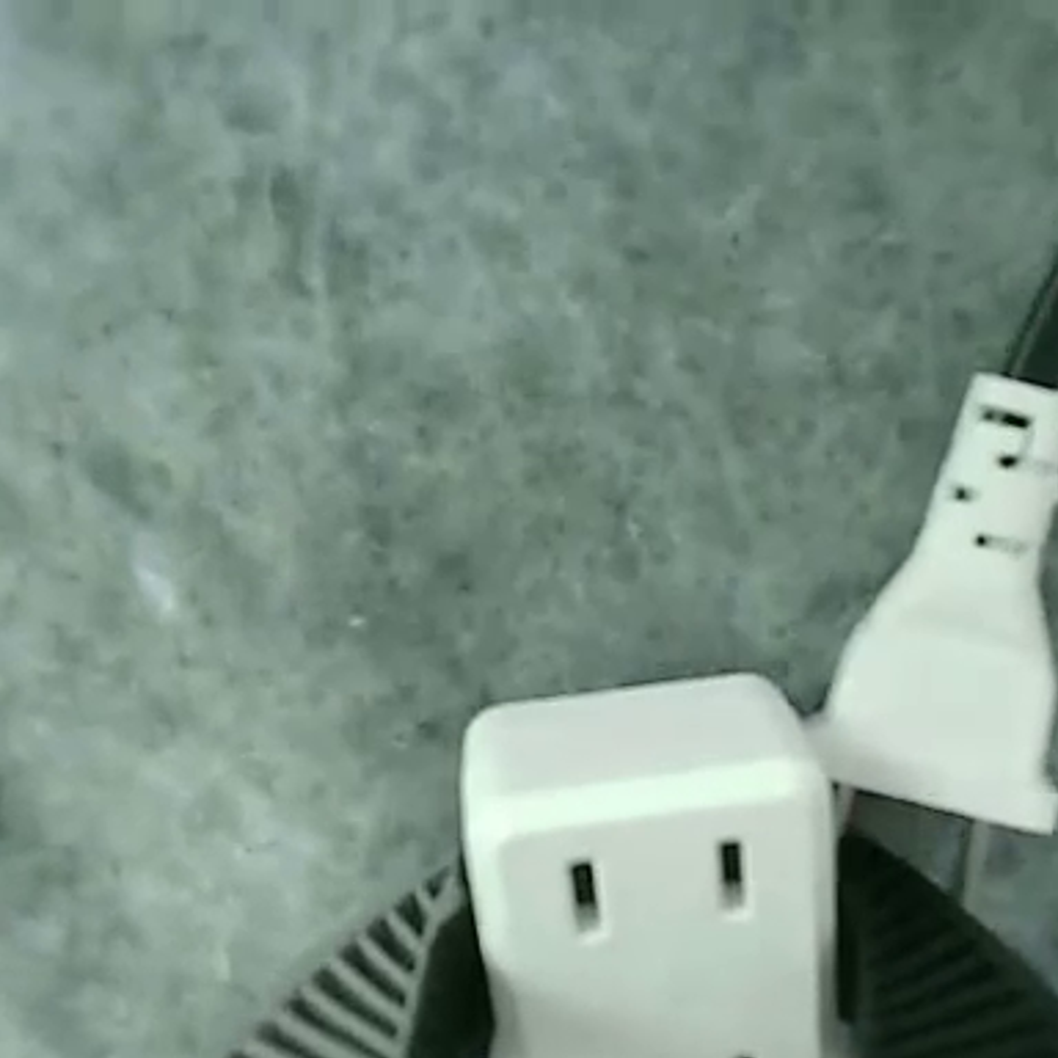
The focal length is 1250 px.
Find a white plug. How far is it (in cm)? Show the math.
Position in the image: (646, 825)
Edges: (491, 986), (833, 941)
Size in pixels = sqrt((833 - 491)^2 + (986 - 941)^2) = 345 px
Physical size: about 2.9 cm
Distance = focal length * physical size / size in pixels = 1250 * 2.9 / 345 = 10.5 cm
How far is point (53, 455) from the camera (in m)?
0.126
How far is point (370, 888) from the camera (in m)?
0.144
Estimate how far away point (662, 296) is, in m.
0.121
